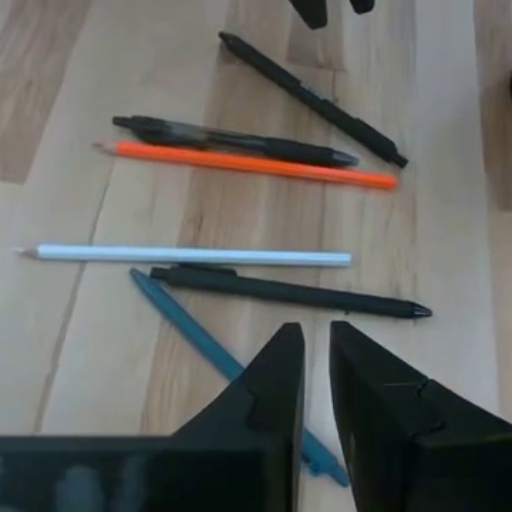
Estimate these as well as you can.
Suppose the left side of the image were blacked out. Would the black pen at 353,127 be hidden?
No
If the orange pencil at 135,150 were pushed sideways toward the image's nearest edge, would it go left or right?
Left
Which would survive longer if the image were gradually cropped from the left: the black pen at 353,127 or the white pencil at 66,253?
The black pen
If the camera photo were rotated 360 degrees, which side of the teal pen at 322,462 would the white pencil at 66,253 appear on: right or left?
Left
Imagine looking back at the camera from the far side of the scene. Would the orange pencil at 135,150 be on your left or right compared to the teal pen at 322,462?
Right
